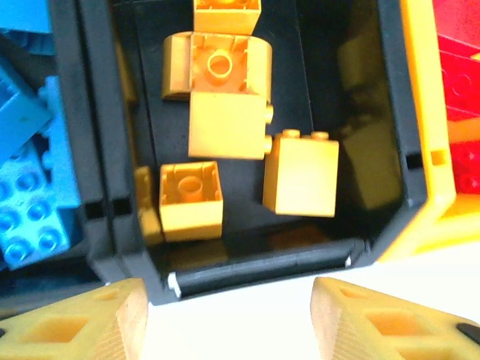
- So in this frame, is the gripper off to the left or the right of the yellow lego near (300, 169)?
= left
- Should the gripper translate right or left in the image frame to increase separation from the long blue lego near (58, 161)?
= right
